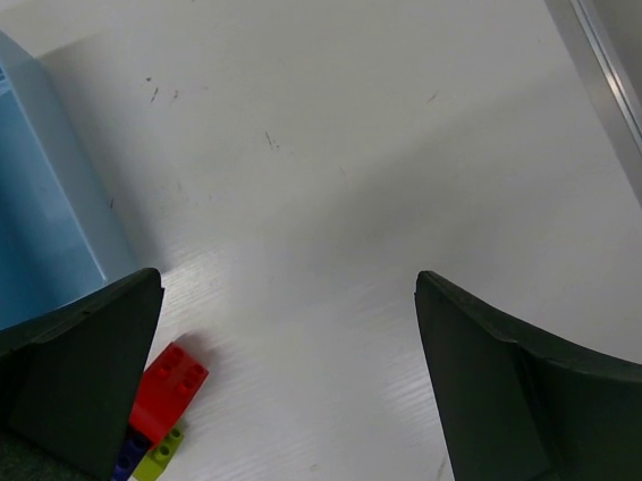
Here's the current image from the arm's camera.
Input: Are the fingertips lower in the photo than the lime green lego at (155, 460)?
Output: No.
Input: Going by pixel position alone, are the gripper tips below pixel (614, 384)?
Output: No.
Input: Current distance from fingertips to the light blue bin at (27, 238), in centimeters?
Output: 22.8 centimeters.
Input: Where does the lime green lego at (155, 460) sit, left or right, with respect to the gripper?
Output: Left.
